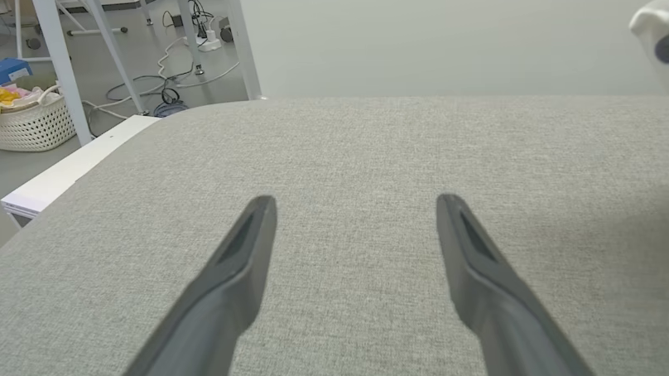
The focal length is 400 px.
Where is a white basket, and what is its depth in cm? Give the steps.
Pixel: (31, 129)
Edge pixels: (22, 109), (29, 151)
Size in pixels = √((29 - 22)² + (151 - 109)²) = 43 px
True size ≈ 12.5 cm
Depth = focal length × true size / size in pixels = 400 × 12.5 / 43 = 116.3 cm
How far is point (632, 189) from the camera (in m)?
0.260
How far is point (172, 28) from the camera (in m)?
2.228
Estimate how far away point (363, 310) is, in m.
0.213
